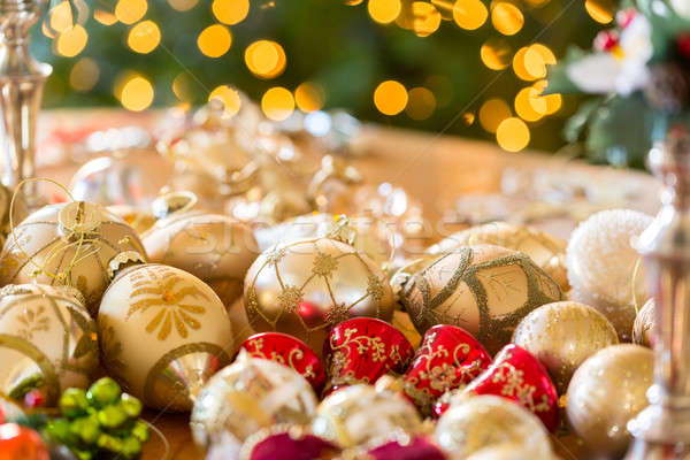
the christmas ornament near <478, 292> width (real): 5.6 cm
